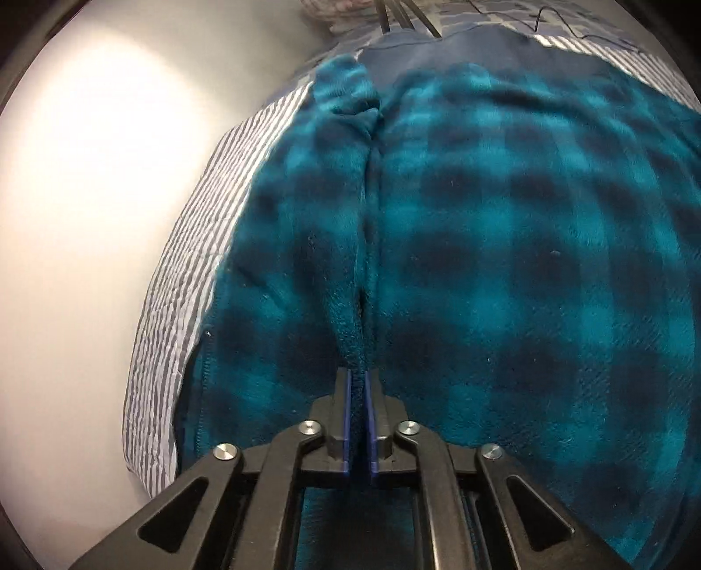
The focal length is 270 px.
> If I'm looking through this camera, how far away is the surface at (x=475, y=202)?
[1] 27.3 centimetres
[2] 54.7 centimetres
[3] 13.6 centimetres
[3] 13.6 centimetres
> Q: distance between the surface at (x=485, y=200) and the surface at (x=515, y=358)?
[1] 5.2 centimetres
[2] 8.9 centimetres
[2] 8.9 centimetres
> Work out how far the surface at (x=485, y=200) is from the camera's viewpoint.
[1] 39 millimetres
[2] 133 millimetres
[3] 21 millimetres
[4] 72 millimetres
[2] 133 millimetres
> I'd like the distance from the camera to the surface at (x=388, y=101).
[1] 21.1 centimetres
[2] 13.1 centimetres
[1] 21.1 centimetres
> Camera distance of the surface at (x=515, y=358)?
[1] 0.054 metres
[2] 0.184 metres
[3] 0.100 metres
[3] 0.100 metres
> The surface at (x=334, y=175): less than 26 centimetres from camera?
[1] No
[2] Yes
[2] Yes
